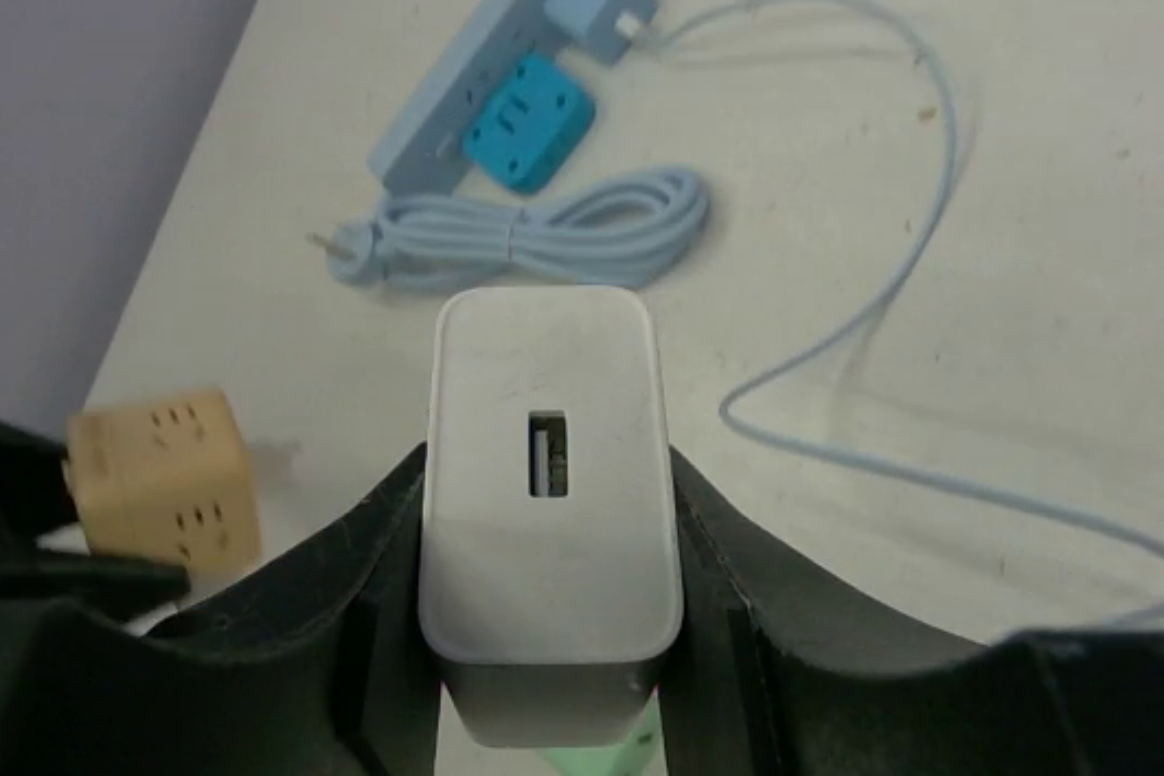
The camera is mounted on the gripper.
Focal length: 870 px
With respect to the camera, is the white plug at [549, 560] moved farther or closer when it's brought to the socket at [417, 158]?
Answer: farther
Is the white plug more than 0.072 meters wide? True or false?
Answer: False
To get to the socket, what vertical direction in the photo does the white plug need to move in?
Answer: up
